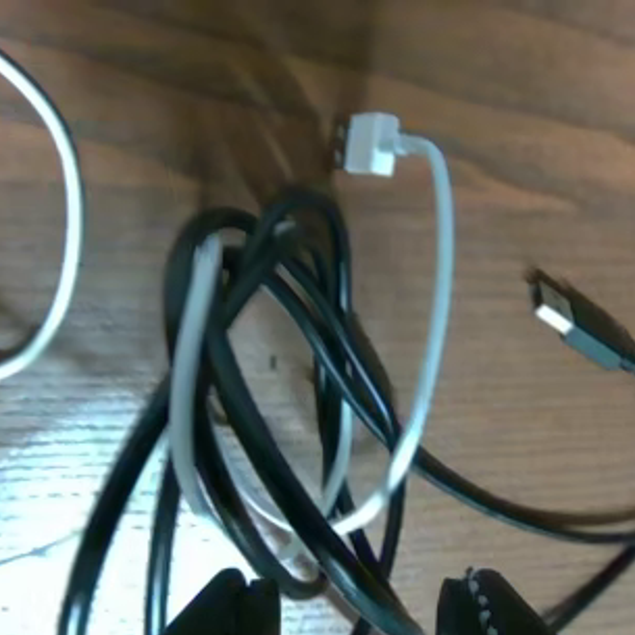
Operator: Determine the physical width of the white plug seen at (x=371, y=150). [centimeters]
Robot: 1.4
